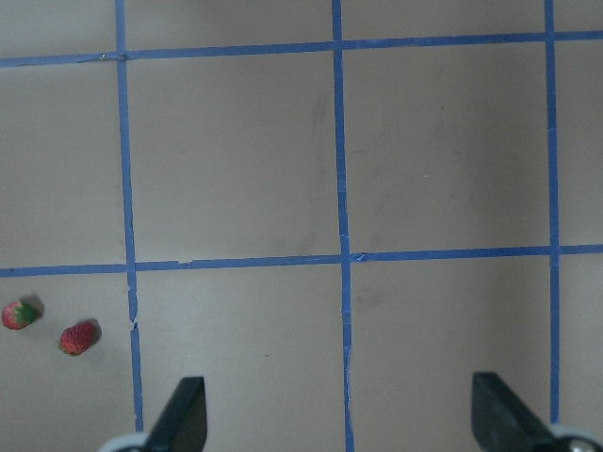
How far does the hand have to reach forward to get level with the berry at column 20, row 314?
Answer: The berry at column 20, row 314: 30.4 cm.
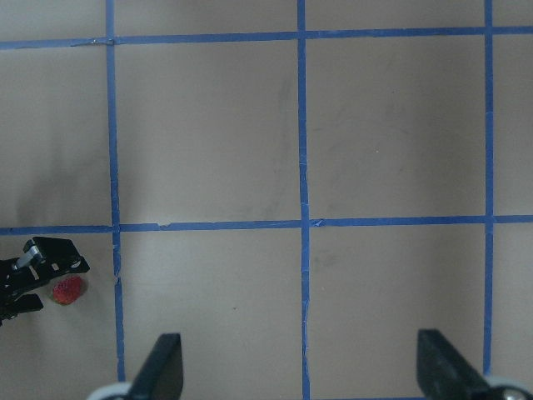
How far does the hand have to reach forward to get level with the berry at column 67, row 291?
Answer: The berry at column 67, row 291: 30.4 cm.
